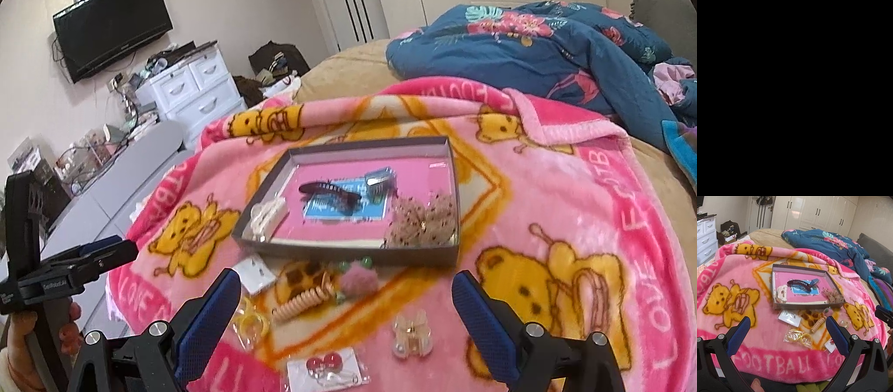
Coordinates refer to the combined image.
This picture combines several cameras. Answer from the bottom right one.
What's the distance to the bag at (800,337) from the camera position? [cm] Answer: Approximately 24.3 centimetres.
How far do you reckon the blue clip at (814,282) is from the bag at (800,337)? [cm] Answer: roughly 24.6 centimetres
Guess how far the dark hair clip at (800,284) is from the lens. [cm] Answer: The dark hair clip at (800,284) sits about 39.4 centimetres away.
